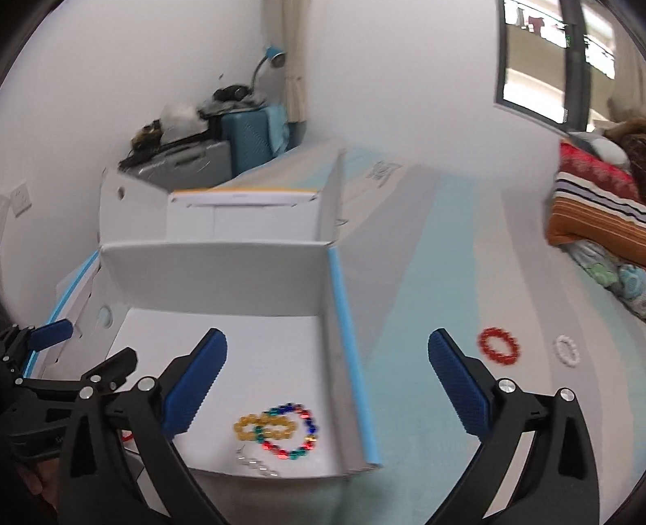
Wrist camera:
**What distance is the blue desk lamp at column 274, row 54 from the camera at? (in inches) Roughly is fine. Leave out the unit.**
37

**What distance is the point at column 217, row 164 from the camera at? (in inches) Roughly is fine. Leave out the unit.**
35

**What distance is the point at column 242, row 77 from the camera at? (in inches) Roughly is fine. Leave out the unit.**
40

